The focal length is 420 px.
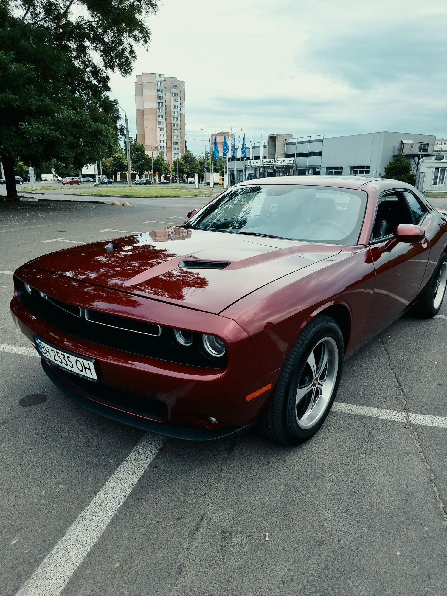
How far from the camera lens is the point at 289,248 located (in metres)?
2.71

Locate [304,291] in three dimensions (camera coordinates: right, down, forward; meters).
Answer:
(0.41, -0.03, 2.15)

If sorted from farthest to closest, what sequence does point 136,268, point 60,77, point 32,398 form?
1. point 60,77
2. point 32,398
3. point 136,268

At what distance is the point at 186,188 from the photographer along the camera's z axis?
52.3m

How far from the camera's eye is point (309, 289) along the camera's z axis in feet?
7.19

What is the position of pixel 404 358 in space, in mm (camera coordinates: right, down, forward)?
(1580, 532, 3668)

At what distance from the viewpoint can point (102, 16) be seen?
17.8 m

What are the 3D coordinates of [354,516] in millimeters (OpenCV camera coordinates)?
(598, 998, 1918)

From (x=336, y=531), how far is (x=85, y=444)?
1.40m

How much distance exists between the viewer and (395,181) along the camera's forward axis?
12.3 feet

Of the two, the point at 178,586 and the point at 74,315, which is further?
the point at 74,315

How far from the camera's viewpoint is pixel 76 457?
7.45 feet

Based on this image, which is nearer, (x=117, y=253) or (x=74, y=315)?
(x=74, y=315)

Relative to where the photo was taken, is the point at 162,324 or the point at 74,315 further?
the point at 74,315

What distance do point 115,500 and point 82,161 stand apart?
56.8 feet

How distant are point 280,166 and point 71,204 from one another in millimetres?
45299

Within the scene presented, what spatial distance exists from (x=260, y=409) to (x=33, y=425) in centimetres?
145

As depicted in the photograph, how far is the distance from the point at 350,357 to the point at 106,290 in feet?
5.75

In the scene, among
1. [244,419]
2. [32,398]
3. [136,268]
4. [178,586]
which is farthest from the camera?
[32,398]

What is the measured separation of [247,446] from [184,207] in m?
18.1

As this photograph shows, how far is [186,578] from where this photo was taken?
5.28ft

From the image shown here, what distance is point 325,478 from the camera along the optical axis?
2.15 m

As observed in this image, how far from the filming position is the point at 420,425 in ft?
8.72
